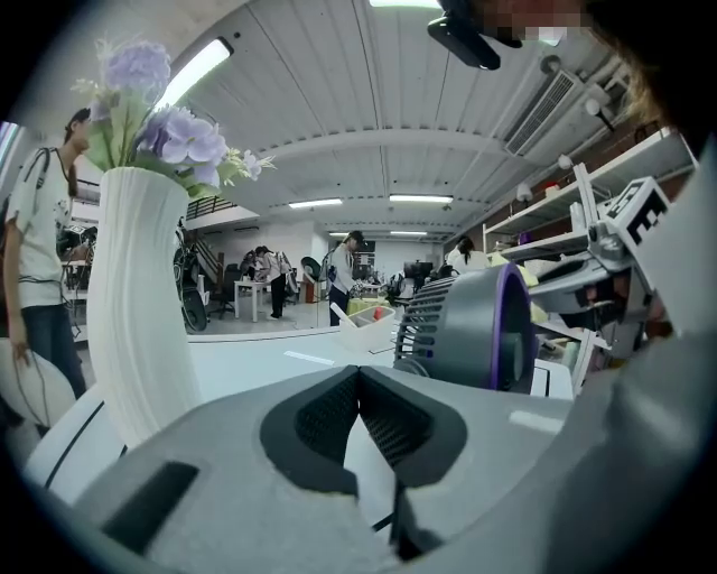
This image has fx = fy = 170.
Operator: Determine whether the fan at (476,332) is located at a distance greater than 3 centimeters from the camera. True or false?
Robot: True.
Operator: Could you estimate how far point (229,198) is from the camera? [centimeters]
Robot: It's 327.5 centimeters away.
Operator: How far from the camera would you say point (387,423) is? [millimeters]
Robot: It's 78 millimeters away.
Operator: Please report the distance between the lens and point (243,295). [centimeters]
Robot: Roughly 311.9 centimeters.
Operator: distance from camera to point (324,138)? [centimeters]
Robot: Depth: 189.4 centimeters.
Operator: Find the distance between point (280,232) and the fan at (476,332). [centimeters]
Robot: They're about 557.5 centimeters apart.
